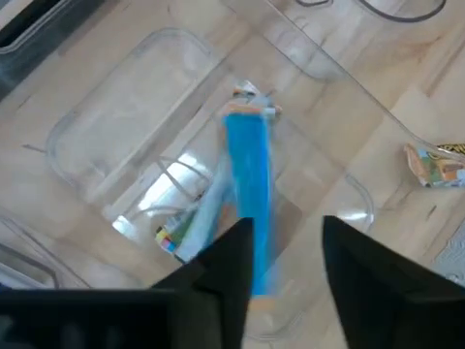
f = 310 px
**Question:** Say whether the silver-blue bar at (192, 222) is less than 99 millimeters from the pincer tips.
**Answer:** Nope

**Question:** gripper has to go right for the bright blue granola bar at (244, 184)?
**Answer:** Nope

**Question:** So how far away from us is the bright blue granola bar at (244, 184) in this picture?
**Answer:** 224 millimeters

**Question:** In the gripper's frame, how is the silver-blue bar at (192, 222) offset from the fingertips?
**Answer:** Left: 62 millimeters; down: 55 millimeters; forward: 109 millimeters

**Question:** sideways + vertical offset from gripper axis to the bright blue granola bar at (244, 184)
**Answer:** Left: 23 millimeters; down: 26 millimeters

